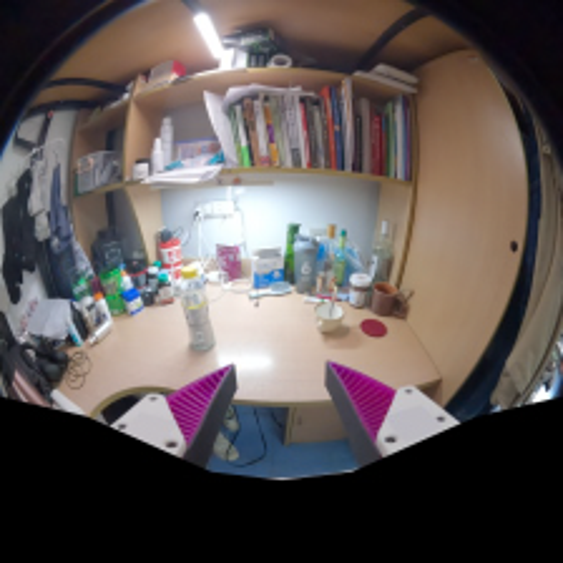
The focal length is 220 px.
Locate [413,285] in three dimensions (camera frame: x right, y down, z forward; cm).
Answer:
(46.6, 1.8, 68.5)

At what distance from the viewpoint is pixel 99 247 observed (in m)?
0.696

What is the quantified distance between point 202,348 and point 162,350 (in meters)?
0.130

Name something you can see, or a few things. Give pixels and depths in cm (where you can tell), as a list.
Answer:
- wooden side panel (466, 202)
- clear bottle (197, 317)
- wooden desk (265, 353): 58.0 cm

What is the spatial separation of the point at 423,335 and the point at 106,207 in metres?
1.584

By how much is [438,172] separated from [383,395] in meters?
0.679

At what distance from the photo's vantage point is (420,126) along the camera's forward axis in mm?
475

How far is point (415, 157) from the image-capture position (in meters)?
0.546

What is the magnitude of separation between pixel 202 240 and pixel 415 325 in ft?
3.379

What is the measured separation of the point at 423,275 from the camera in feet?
2.042

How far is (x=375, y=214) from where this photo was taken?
3.383 ft

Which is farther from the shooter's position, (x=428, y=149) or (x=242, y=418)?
(x=242, y=418)

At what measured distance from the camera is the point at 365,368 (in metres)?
0.529

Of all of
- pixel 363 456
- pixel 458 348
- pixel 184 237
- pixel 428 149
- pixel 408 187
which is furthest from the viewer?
pixel 184 237

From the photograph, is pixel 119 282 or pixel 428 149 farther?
pixel 119 282

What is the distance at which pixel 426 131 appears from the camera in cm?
46.0

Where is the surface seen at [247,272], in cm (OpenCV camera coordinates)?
(-16.6, -3.6, 102.6)

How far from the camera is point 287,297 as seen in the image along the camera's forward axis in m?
0.860
